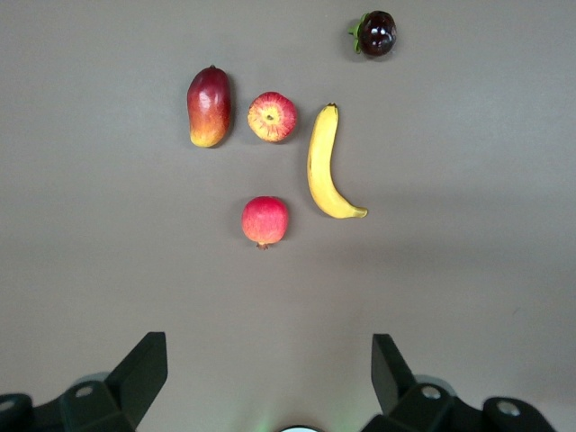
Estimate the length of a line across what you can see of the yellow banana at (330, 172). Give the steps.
Physical size: about 16.4 cm
Endpoints: (315, 120), (343, 218)
Size in the image = sqrt((343 - 315)^2 + (218 - 120)^2) = 102 px
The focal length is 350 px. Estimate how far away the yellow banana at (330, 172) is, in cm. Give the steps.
Depth = focal length * physical size / size in the image = 350 * 16.4 / 102 = 56.3 cm
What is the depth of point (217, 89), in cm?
52.3
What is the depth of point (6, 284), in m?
0.654
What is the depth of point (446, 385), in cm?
66.0
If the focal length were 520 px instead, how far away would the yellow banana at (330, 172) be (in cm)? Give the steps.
Depth = focal length * physical size / size in the image = 520 * 16.4 / 102 = 83.6 cm
